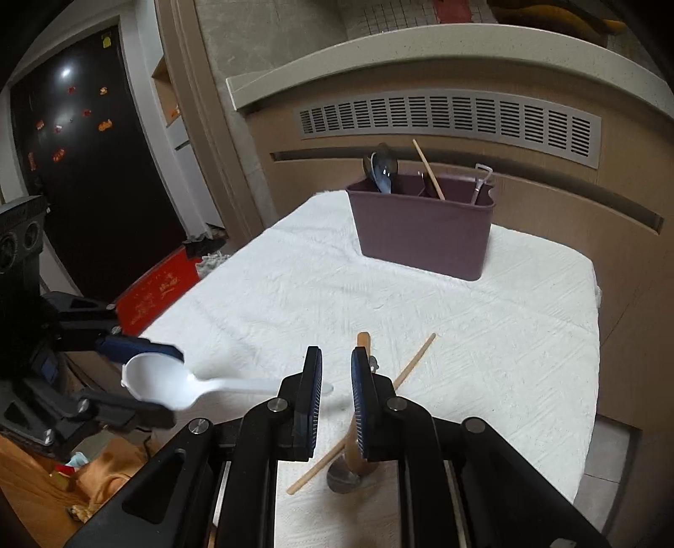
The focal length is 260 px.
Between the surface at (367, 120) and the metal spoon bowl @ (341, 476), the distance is 52.4 centimeters.
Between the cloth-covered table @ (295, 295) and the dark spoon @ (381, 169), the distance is 20.9 centimeters.
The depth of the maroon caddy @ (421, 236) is 30.0 centimeters.
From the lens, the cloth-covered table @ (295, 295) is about 34.5 centimeters away.
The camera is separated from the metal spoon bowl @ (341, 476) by 16.6 centimeters.
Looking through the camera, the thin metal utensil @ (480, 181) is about 27.6 centimeters away.
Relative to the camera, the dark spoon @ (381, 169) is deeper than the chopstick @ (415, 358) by 8.8 centimeters.
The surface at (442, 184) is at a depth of 31.0 centimeters.
